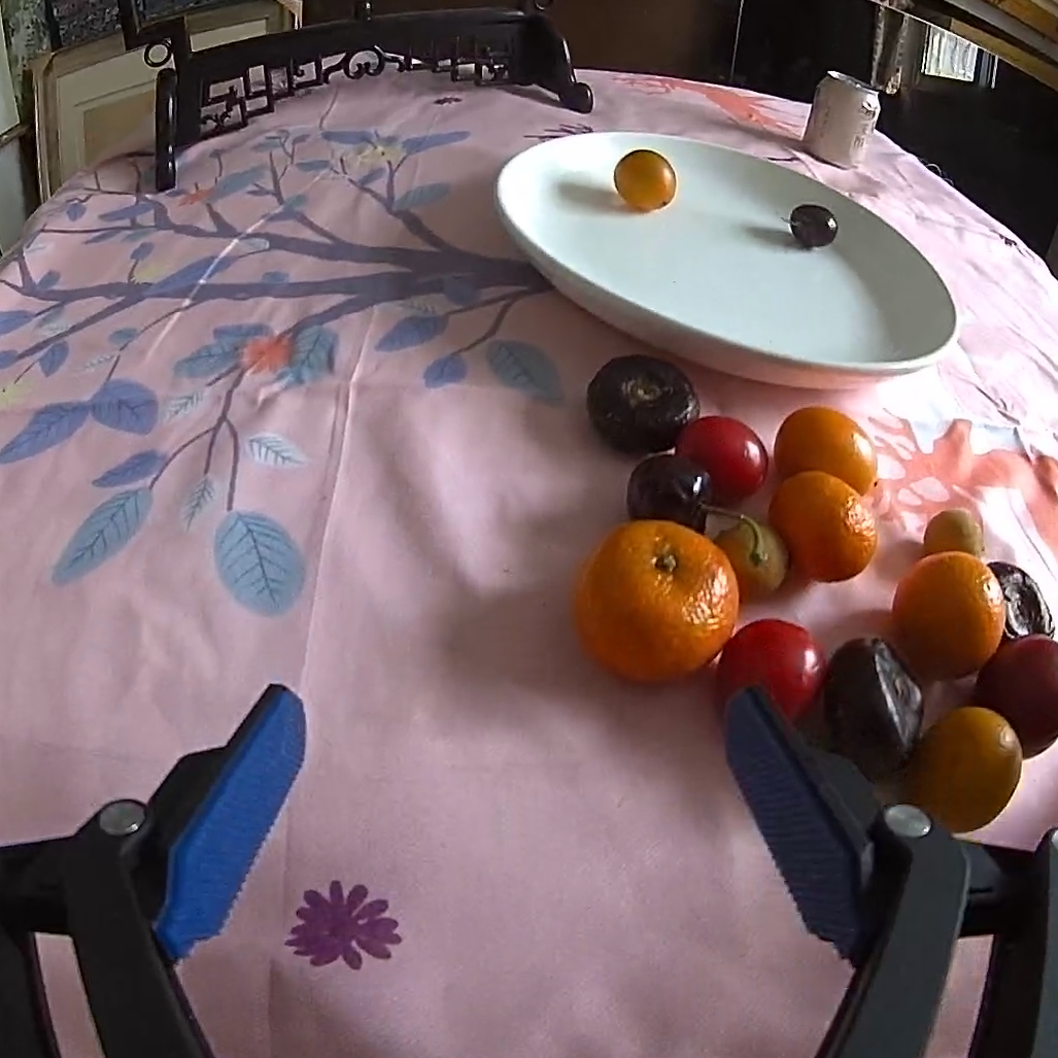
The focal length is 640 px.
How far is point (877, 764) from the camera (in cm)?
13.9
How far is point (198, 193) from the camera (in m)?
0.372
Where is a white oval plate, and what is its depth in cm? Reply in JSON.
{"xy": [709, 278], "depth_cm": 29.7}
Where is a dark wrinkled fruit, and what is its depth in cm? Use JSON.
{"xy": [641, 399], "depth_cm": 21.8}
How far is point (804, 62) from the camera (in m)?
2.032
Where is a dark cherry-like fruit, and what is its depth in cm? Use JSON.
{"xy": [669, 487], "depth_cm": 18.8}
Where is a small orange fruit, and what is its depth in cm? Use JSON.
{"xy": [657, 599], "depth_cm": 15.4}
